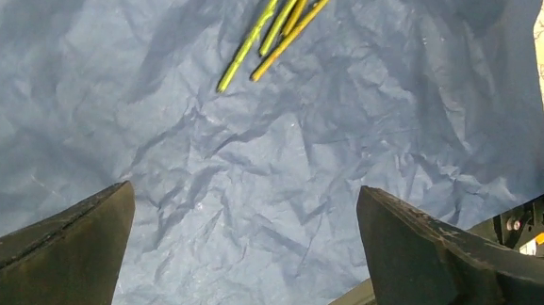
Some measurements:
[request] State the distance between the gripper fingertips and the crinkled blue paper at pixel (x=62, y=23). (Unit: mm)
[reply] 151mm
